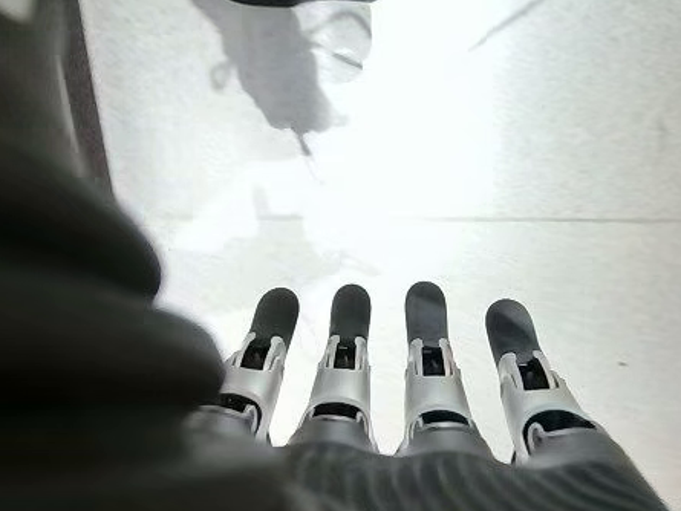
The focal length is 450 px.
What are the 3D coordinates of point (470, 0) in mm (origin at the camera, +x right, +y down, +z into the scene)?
(125, -241, 462)

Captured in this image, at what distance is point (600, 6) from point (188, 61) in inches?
15.93

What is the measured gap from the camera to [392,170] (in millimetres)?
512

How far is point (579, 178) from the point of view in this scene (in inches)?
19.31

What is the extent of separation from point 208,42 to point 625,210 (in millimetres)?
470

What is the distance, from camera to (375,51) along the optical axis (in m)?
0.482

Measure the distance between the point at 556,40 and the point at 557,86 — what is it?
0.041 metres

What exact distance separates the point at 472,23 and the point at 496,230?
0.208 m

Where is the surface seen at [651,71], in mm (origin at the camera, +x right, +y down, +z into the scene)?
(303, -178, 458)

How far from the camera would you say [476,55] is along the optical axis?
1.552 feet

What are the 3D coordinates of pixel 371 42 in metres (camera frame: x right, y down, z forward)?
(0.031, -0.211, 0.480)

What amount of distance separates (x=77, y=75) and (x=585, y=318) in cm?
62.1

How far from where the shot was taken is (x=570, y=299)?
1.726 ft

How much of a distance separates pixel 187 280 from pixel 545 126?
1.447 ft

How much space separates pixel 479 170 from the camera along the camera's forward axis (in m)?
0.502

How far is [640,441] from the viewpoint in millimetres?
559

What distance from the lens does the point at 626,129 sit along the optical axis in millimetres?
473

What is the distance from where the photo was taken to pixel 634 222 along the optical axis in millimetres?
496
